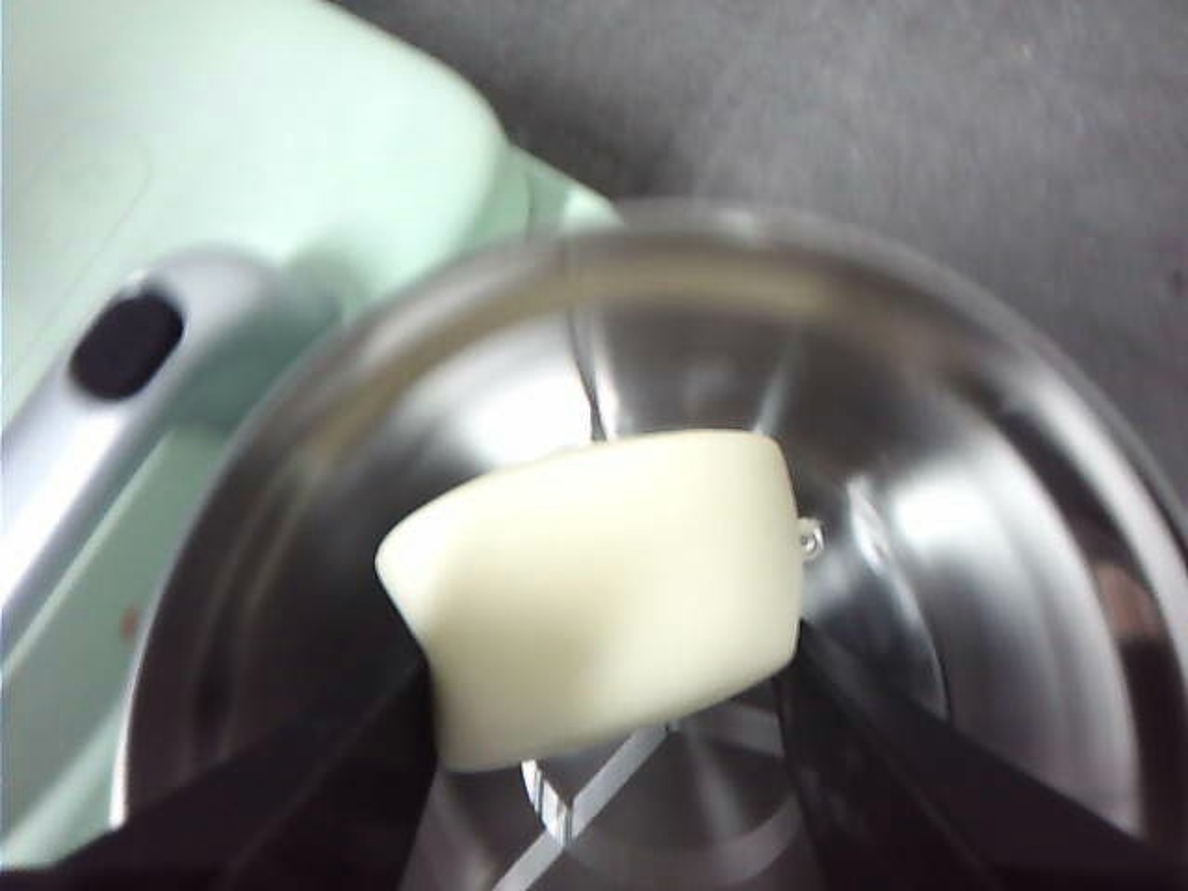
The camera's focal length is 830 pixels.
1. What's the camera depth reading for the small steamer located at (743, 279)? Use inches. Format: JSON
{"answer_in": 5.0}
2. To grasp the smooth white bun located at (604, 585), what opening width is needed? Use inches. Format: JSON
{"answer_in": 1.4}
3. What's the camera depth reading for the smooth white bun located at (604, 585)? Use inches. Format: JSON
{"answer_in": 4.1}
